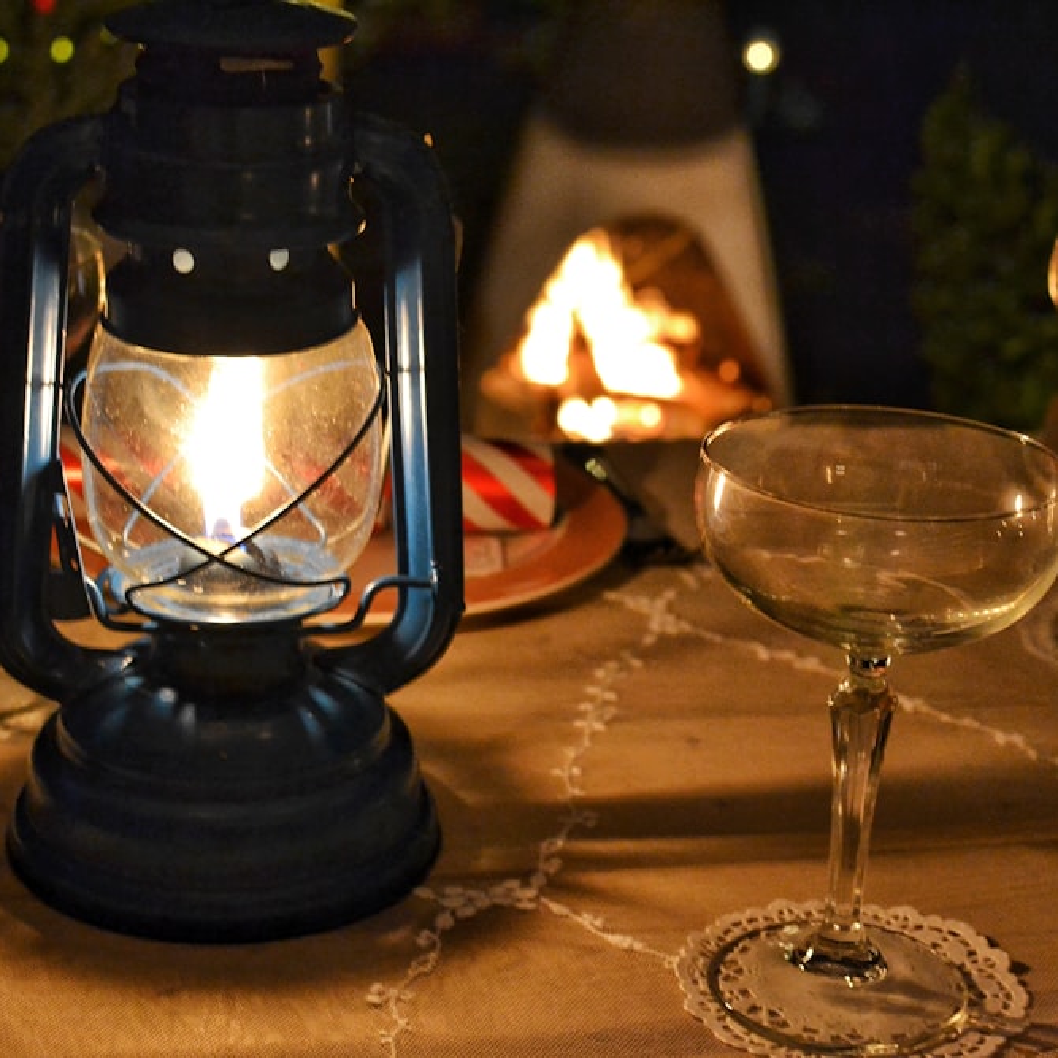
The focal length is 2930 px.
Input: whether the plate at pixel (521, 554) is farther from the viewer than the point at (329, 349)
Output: yep
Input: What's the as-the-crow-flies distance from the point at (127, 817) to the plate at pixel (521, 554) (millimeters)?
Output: 251 mm
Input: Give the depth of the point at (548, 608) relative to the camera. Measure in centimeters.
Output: 100.9 cm
